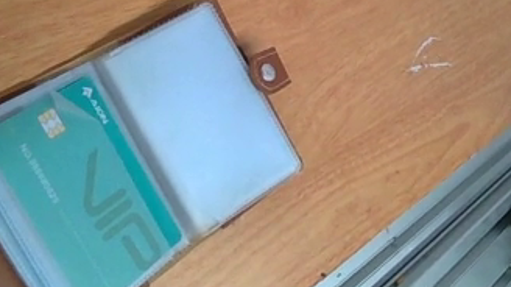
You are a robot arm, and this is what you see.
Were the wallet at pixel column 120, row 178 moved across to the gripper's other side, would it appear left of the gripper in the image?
no
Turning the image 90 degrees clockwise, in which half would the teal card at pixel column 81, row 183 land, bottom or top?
top
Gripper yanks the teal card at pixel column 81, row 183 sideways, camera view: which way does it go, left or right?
right
